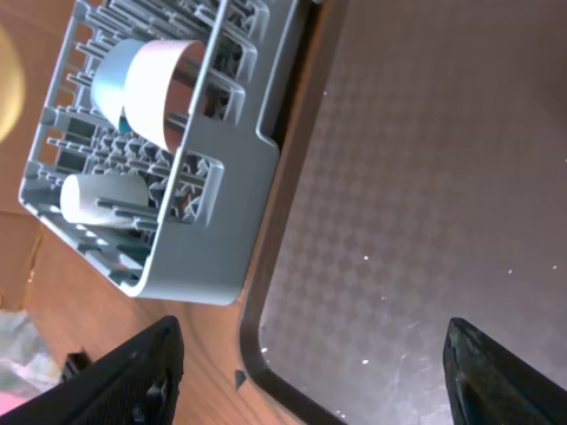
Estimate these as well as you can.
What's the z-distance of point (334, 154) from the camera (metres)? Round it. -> 0.33 meters
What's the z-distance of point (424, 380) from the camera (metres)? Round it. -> 0.24 meters
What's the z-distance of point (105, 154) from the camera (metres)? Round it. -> 0.63 meters
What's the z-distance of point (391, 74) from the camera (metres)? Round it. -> 0.31 meters
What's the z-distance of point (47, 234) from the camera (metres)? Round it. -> 0.85 meters
